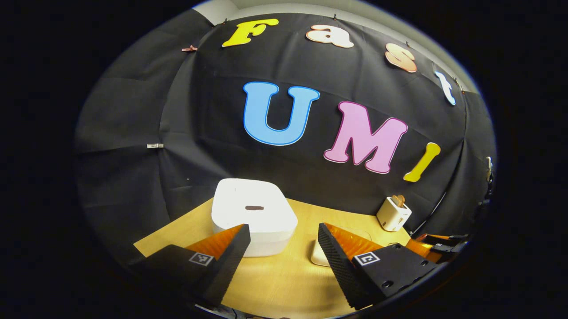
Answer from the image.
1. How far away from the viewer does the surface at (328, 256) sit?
97 millimeters
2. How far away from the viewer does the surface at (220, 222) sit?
281 millimeters
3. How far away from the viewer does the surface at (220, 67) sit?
509 millimeters
